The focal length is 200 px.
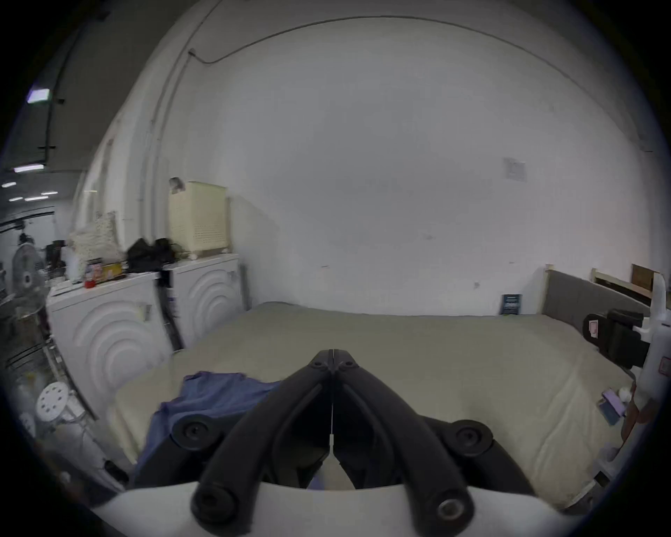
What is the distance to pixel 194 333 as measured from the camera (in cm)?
82.8

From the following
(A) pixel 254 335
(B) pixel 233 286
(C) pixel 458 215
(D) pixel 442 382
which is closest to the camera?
(D) pixel 442 382

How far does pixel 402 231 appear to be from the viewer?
1088 mm

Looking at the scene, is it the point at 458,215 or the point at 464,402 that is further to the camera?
the point at 458,215

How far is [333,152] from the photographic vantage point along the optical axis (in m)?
1.092

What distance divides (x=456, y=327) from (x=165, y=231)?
2.185 m

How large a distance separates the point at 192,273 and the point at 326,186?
91.1 centimetres

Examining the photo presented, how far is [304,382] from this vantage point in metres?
0.078

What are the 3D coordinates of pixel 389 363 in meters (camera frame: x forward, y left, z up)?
(0.648, -0.194, -0.340)

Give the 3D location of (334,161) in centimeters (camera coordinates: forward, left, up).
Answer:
(110.2, 0.9, 66.4)

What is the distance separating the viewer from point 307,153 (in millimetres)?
1128

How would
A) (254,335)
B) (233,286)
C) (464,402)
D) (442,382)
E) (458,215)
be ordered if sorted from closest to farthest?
(464,402), (442,382), (254,335), (458,215), (233,286)

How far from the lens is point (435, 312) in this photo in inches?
43.71

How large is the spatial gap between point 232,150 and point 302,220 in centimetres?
87.4

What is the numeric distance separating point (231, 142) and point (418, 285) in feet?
5.718

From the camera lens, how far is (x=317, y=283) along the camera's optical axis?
4.151ft

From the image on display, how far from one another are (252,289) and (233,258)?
312 mm

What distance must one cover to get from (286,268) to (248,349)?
2.196 feet

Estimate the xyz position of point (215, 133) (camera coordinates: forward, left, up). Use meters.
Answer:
(1.251, 1.058, 1.192)

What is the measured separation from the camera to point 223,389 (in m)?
0.475

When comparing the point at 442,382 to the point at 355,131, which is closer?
the point at 442,382

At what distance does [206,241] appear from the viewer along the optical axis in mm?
1090
